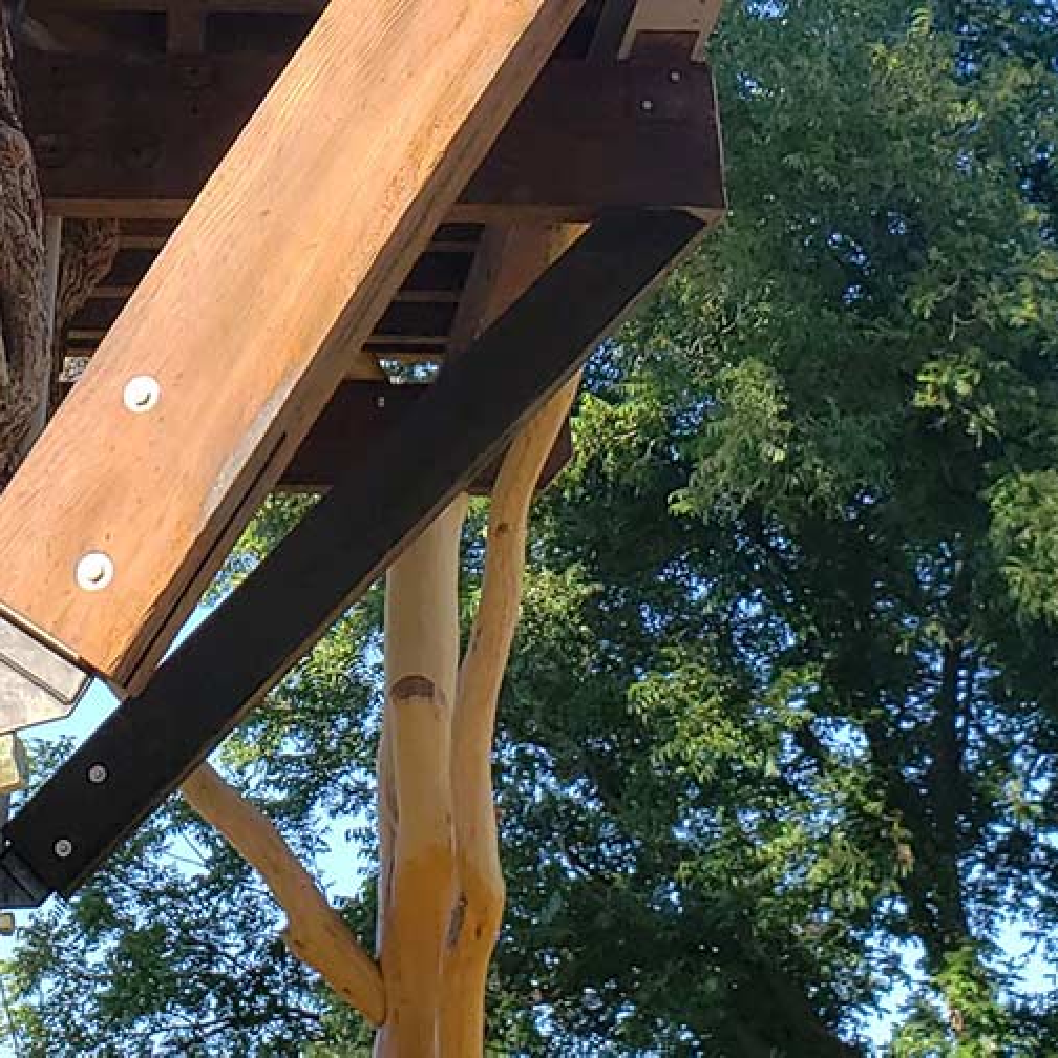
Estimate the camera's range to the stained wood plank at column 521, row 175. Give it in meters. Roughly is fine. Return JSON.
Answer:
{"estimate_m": 4.0}
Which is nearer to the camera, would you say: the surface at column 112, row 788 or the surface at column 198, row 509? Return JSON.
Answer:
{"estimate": "surface at column 198, row 509"}
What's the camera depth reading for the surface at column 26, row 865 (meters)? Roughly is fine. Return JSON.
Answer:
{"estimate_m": 3.2}
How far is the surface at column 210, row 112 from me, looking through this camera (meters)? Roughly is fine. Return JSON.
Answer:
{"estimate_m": 4.1}
